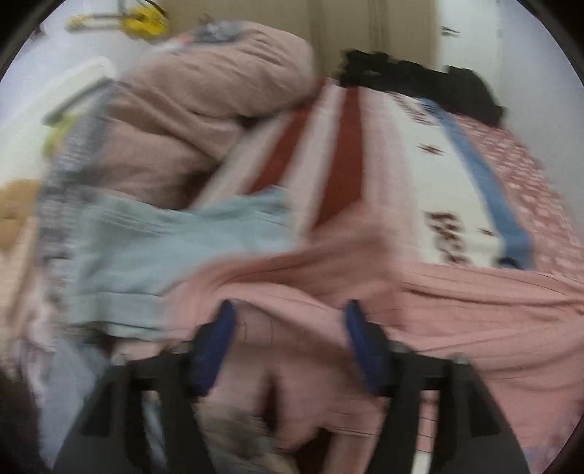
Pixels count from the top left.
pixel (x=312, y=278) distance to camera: 22.8 cm.
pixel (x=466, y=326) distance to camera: 17.4 cm.
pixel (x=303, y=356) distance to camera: 18.5 cm.
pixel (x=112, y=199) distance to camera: 22.2 cm.
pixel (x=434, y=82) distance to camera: 49.8 cm.
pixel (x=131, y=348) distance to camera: 21.3 cm.
